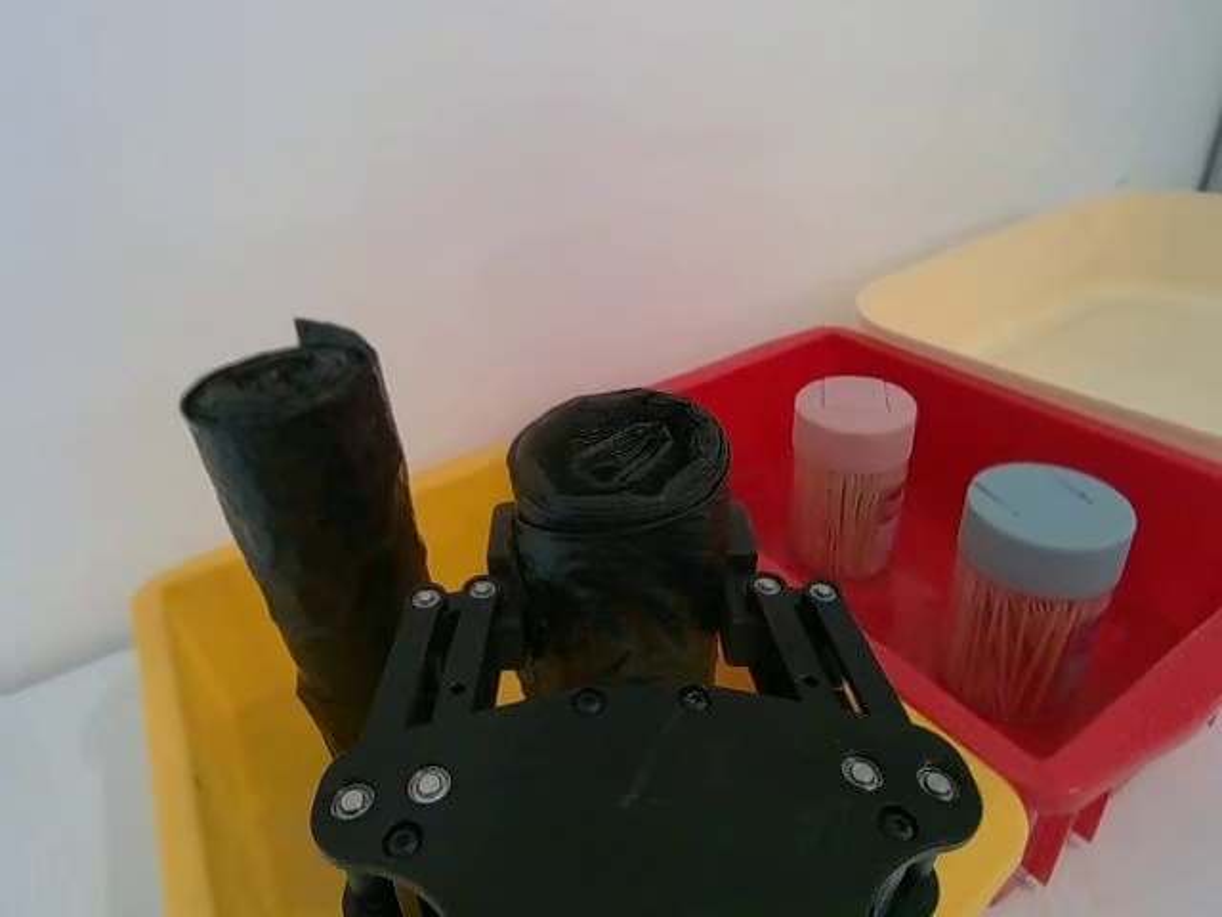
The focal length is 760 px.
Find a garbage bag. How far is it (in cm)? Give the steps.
Position in the image: (294, 434)
Endpoints: (248, 565), (409, 499)
Size in the image = sqrt((409 - 248)^2 + (565 - 499)^2) = 174 px
True size ≈ 4.4 cm
Distance = focal length * true size / size in the image = 760 * 4.4 / 174 = 19.2 cm
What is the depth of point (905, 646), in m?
0.31
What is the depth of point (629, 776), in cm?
10.2
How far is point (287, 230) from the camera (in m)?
0.32
